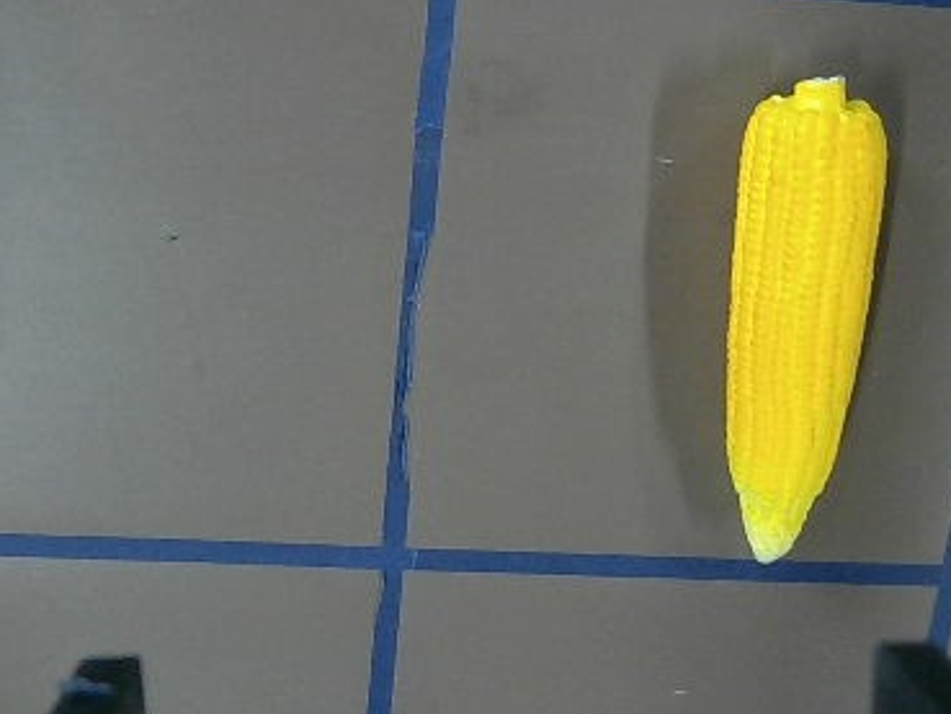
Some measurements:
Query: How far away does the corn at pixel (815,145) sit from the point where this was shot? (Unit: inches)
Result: Around 16.3 in.
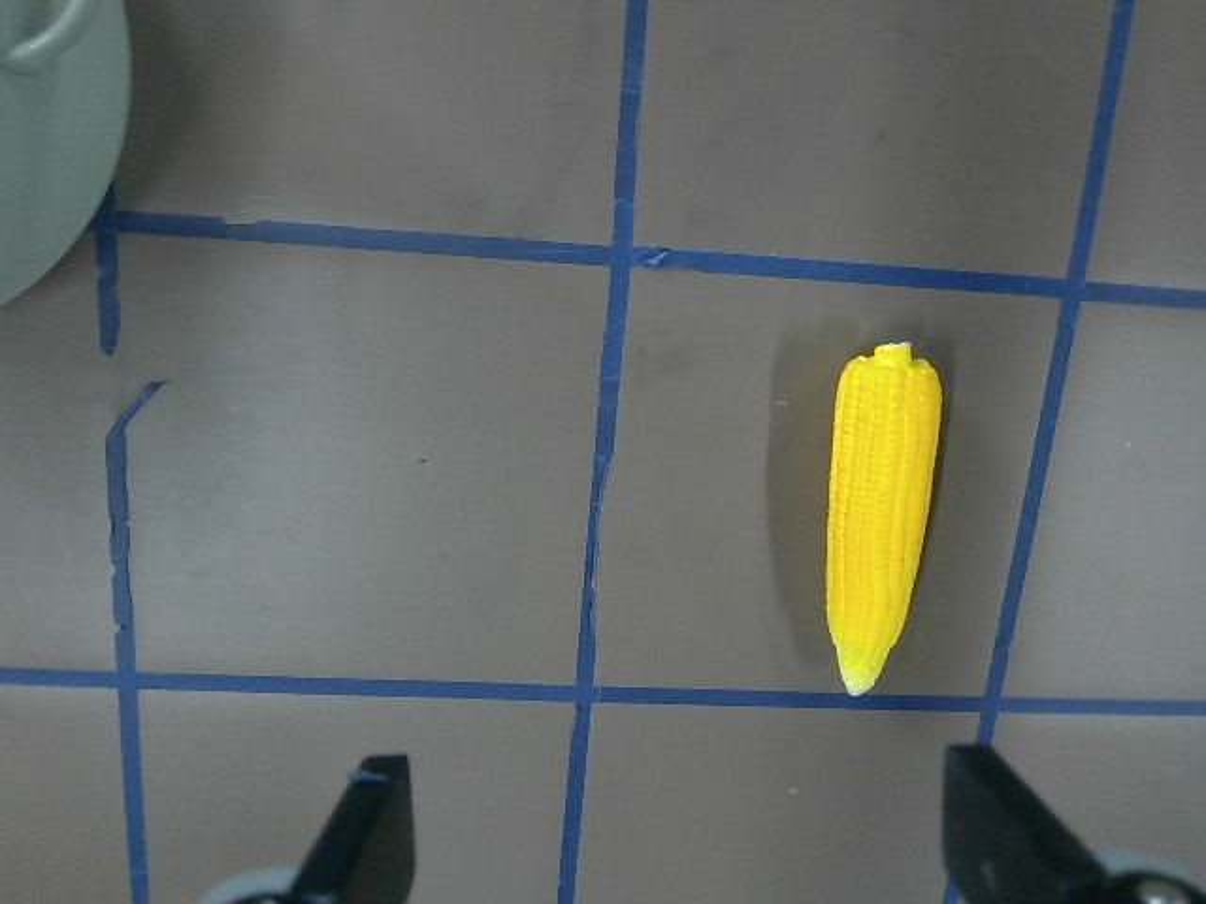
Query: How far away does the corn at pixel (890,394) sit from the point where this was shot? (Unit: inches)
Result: Around 16.4 in.
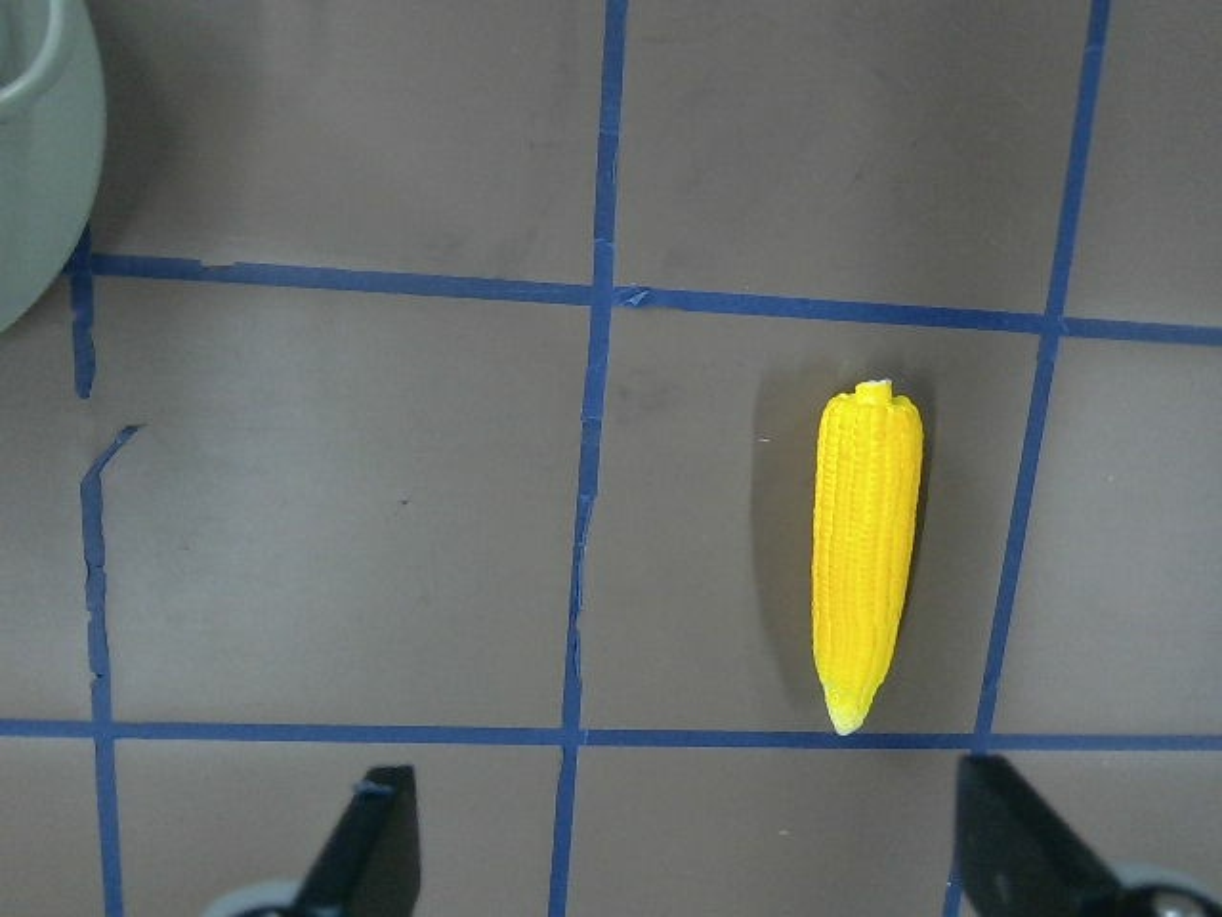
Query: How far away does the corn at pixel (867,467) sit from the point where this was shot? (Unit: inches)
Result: Around 16.8 in.
